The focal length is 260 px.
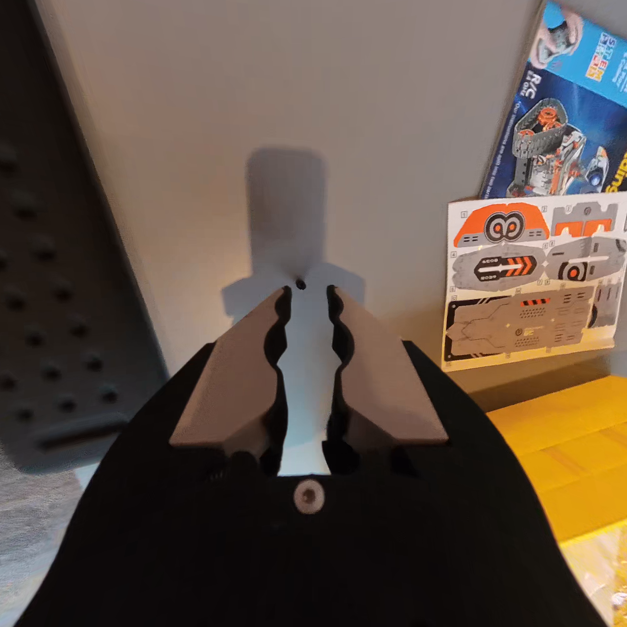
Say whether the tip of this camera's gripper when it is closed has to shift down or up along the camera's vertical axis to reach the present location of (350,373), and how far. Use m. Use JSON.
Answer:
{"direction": "down", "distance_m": 0.032}

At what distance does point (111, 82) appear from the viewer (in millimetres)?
142

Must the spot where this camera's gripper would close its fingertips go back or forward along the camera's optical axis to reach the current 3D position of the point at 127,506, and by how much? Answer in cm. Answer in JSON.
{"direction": "back", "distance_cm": 10.1}

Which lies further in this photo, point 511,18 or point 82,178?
point 511,18

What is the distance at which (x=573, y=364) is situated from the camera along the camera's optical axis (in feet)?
0.783

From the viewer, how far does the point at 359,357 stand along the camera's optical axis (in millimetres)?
88

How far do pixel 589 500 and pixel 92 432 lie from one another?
0.289 m

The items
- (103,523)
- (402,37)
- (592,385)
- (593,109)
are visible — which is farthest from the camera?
(592,385)

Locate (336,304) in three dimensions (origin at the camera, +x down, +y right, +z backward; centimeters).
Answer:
(-0.4, 1.1, -12.1)

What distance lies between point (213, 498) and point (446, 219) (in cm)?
20.9

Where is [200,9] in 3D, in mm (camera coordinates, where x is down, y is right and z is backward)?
(-164, -61, -142)

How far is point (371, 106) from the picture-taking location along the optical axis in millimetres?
166

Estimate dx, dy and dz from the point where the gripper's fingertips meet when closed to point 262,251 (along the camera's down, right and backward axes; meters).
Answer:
(-0.028, -0.032, -0.021)

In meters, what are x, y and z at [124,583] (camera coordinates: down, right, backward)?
(0.041, -0.029, -0.040)

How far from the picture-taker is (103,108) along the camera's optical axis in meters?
0.144

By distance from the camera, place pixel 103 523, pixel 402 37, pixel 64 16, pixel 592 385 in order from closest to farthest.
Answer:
pixel 103 523 < pixel 64 16 < pixel 402 37 < pixel 592 385

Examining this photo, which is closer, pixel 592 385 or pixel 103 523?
pixel 103 523

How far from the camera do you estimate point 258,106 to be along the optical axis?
0.156 metres

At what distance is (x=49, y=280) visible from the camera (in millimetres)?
140

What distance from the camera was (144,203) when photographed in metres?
0.157

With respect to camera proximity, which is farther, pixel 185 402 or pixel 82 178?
pixel 82 178

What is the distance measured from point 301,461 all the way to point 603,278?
0.965 ft

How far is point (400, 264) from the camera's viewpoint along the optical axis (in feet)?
0.629

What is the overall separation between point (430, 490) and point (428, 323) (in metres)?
0.171

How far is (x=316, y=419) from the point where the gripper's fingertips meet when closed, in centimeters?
11.2

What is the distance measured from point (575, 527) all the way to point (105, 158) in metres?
0.318

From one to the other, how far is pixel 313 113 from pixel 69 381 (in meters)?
0.216
